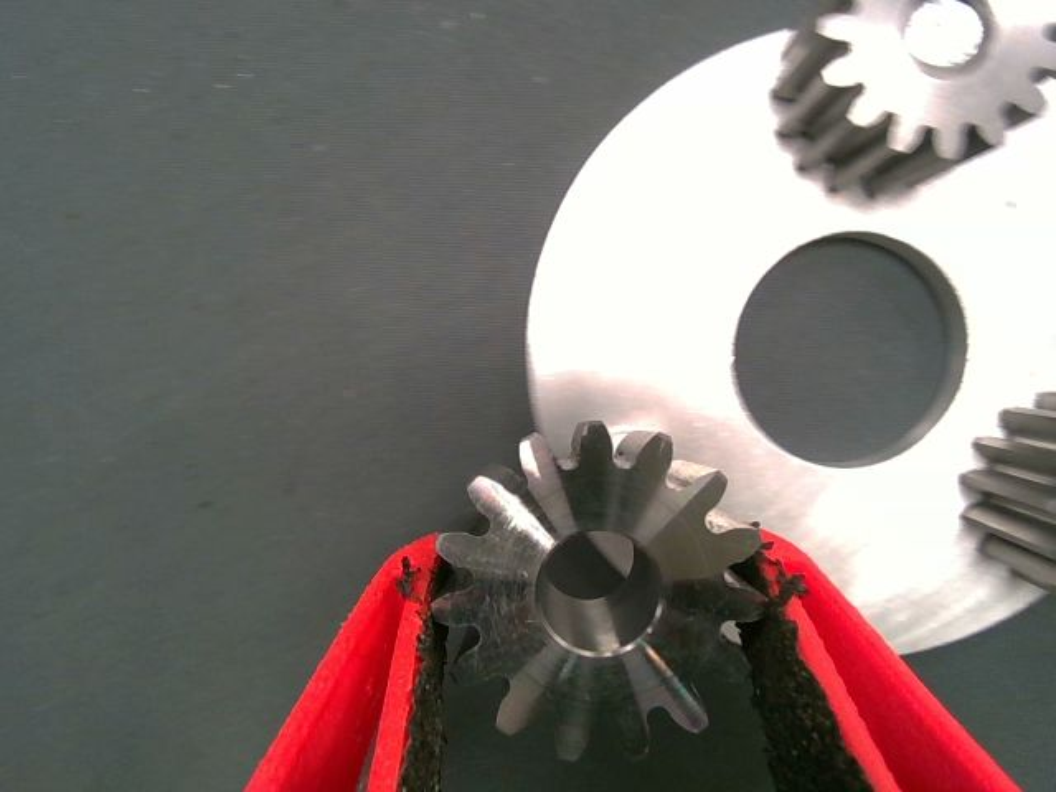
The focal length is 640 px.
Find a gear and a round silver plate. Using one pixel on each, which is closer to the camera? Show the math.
Gear: pixel (639, 594), depth ≈ 8.5 cm
Round silver plate: pixel (687, 202), depth ≈ 13.2 cm
Compare the depths: 8.5 < 13.2
Closer to the camera: gear
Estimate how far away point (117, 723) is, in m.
0.15
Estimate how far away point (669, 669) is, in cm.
7.8
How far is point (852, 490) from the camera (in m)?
0.14
